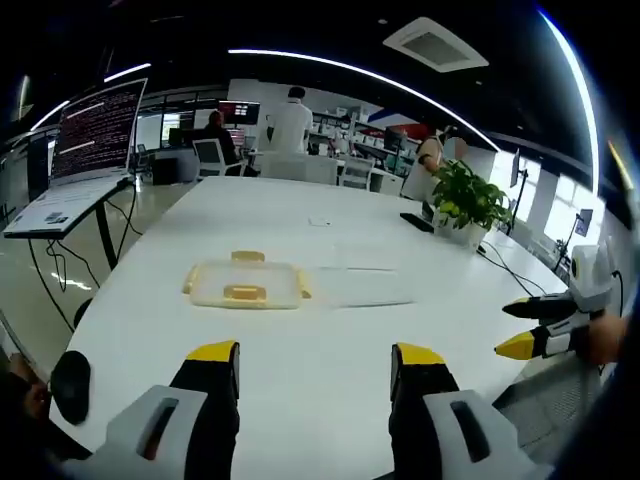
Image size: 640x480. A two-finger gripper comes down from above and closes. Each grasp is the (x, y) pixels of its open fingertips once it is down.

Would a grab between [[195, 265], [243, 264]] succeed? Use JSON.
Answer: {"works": false, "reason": "finger_hits_object"}

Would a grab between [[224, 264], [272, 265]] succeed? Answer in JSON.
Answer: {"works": true}

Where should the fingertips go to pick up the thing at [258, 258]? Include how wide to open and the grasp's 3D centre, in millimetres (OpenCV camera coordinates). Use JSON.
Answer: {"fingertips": [[225, 263], [271, 266]], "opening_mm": 84, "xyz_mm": [-121, 29, 363]}

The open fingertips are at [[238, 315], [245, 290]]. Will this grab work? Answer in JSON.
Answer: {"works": true}

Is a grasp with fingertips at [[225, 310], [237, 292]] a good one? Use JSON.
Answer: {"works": true}

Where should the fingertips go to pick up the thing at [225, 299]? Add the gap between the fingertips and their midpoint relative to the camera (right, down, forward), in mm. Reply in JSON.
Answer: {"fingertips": [[217, 298], [269, 307]], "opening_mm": 78, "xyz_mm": [-104, 77, 280]}

